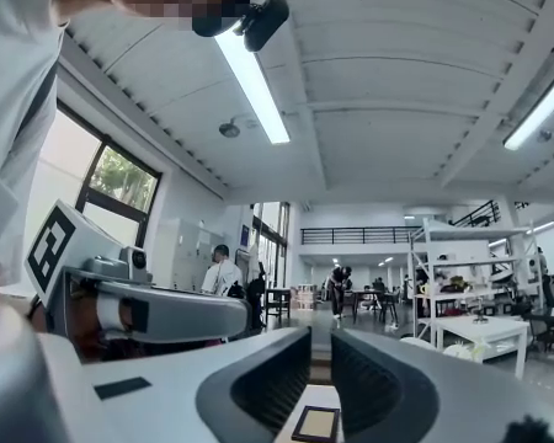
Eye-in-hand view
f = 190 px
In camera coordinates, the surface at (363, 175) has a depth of 2.76 m.
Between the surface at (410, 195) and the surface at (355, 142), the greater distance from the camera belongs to the surface at (410, 195).
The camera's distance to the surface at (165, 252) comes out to 2.17 m.
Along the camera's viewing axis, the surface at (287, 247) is 5.09 m out.
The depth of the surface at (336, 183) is 3.02 m.
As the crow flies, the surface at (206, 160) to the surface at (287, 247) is 3.07 m.
